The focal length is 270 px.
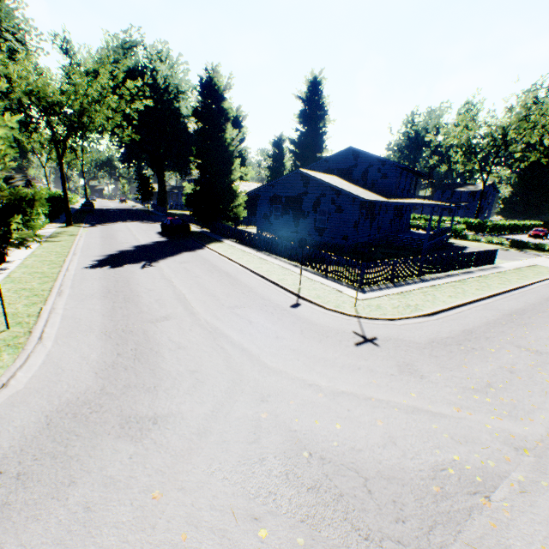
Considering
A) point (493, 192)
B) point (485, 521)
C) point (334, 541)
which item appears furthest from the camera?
point (493, 192)

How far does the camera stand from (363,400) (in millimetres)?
5852

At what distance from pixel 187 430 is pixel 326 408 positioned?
8.81 ft

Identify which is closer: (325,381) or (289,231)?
(325,381)

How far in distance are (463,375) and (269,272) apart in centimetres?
1012

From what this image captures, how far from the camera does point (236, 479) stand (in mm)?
4074

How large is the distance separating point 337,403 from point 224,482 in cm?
269

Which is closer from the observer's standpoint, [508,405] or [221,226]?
[508,405]

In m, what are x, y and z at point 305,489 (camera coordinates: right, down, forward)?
(0.45, 3.12, 3.99)

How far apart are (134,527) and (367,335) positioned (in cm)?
719

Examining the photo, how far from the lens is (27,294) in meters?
10.3

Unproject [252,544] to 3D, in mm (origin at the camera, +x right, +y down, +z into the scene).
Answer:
(-265, 3263, 3320)

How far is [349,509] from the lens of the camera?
3.76m

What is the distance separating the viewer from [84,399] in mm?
5445

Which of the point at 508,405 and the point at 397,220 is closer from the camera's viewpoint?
the point at 508,405

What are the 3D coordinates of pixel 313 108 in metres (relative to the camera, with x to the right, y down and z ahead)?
(6.76, -28.74, 47.53)

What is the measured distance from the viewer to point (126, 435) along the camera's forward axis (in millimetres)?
4695

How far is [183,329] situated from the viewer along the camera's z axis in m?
8.48

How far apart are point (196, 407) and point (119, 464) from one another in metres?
1.49

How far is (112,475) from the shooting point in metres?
4.02

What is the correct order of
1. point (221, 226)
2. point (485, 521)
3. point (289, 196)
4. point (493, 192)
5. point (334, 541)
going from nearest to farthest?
point (334, 541), point (485, 521), point (289, 196), point (221, 226), point (493, 192)

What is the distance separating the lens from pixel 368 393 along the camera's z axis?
6.07 metres

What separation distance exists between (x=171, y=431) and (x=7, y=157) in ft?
52.2
